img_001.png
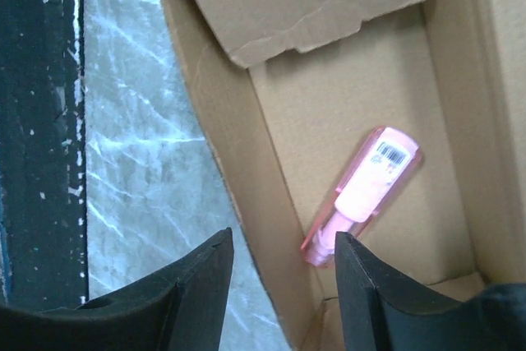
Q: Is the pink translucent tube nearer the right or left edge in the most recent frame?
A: right
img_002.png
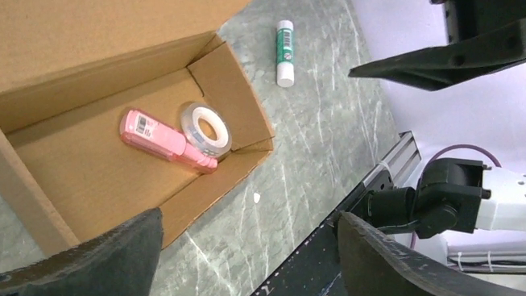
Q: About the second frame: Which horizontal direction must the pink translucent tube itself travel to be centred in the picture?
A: right
